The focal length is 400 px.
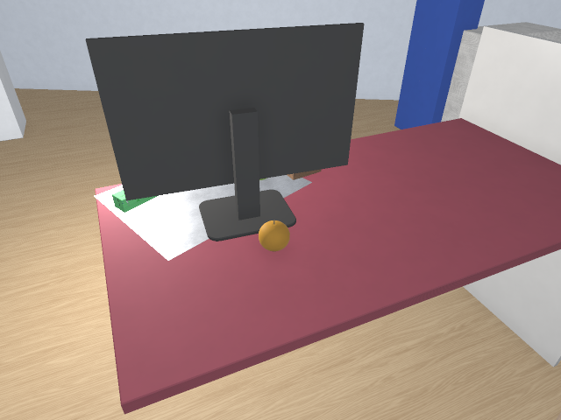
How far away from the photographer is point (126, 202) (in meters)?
1.012

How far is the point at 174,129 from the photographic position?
83.3cm

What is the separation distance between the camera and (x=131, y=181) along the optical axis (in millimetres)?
864

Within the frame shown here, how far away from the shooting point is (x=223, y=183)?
940 mm

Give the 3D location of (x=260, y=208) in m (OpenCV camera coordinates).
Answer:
(-0.050, -0.003, 1.022)

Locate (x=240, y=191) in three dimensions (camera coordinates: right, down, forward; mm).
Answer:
(-93, -44, 936)

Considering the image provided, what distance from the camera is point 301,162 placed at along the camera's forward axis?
0.978m

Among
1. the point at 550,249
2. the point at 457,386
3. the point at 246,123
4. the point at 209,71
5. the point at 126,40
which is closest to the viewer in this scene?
the point at 126,40

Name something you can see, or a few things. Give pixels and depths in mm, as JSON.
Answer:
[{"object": "monitor", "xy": [228, 113], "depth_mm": 850}]

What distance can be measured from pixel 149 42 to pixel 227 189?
1.538 ft

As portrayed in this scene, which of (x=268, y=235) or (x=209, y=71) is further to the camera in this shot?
(x=268, y=235)

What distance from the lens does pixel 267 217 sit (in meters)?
0.991

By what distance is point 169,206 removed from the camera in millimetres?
1047

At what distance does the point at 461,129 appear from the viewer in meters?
1.475

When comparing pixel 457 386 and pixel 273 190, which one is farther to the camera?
pixel 457 386

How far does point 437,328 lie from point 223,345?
3.799 ft

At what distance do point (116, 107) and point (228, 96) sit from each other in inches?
8.63

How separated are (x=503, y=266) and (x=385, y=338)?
2.476 feet
